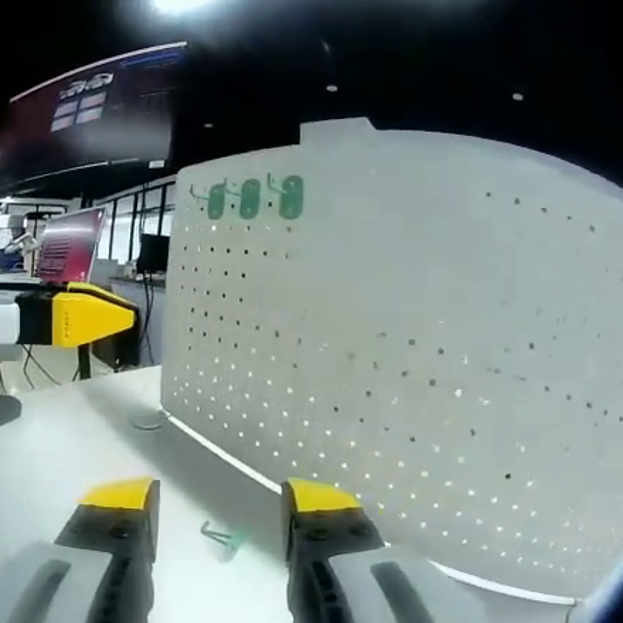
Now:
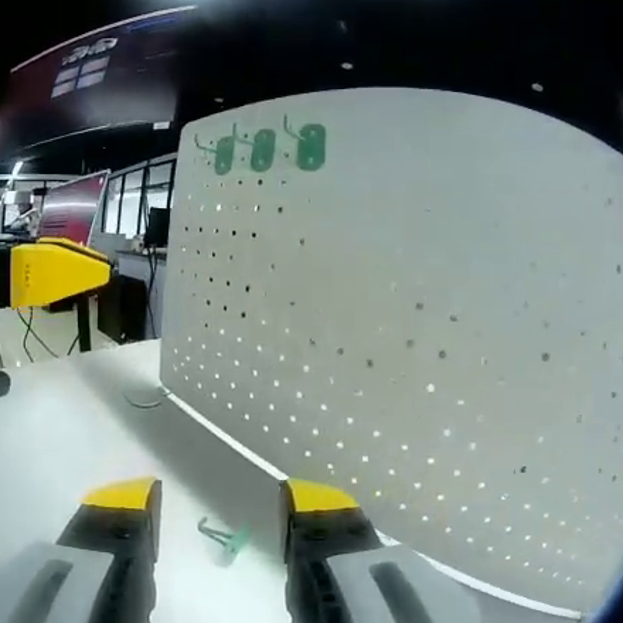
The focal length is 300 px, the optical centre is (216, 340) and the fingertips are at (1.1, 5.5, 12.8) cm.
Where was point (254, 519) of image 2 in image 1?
[250, 522]
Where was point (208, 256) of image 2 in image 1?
[203, 294]
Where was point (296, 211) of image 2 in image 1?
[280, 255]
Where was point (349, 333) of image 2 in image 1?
[326, 359]
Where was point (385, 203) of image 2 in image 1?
[356, 246]
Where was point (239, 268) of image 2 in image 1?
[231, 304]
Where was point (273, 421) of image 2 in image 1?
[264, 437]
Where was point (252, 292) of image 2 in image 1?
[243, 325]
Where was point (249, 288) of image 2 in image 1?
[240, 322]
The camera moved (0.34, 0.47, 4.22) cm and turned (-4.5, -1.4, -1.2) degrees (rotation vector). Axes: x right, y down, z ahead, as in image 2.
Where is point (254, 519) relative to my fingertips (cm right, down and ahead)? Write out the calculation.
Same point in image 1: (250, 522)
Lens distortion: too large to triangulate
Estimated depth: about 23.2 cm
Right of the camera: about 3.4 cm
Down from the camera: about 16.0 cm
From the fingertips = (right, down, depth) - fingertips = (3.4, 16.0, 23.2) - (1.1, 5.5, 12.8) = (2.3, 10.5, 10.4) cm
If I closed now, would that point be between the fingertips? no
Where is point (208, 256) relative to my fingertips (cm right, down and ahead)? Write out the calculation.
Same point in image 1: (203, 294)
Lens distortion: too large to triangulate
Estimated depth: about 31.2 cm
Right of the camera: about -0.8 cm
Down from the camera: about -9.0 cm
From the fingertips = (right, down, depth) - fingertips = (-0.8, -9.0, 31.2) - (1.1, 5.5, 12.8) = (-1.9, -14.5, 18.4) cm
If I closed now, would that point be between the fingertips? no
